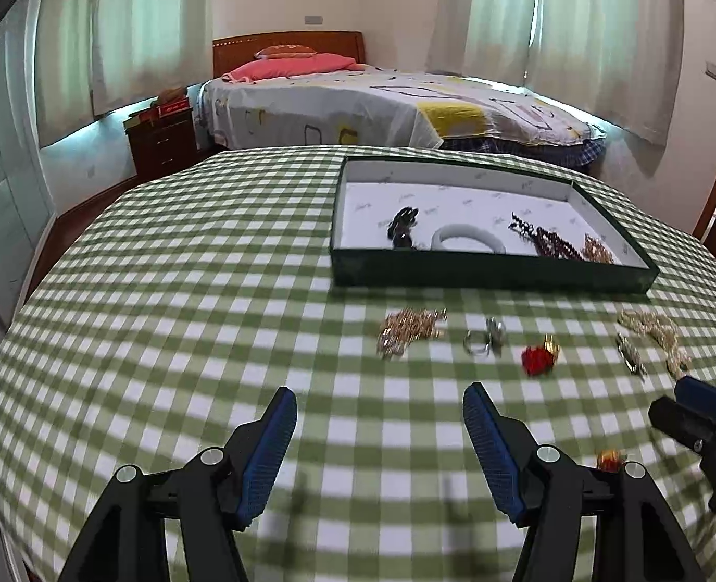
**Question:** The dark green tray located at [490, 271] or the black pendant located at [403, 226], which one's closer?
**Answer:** the dark green tray

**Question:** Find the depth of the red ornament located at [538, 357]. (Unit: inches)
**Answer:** 7.1in

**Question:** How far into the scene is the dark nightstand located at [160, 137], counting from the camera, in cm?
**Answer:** 156.8cm

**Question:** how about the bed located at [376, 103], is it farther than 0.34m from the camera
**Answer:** yes

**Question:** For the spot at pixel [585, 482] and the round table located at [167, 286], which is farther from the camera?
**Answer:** the round table located at [167, 286]

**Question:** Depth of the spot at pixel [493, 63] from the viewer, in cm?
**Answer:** 145.6cm

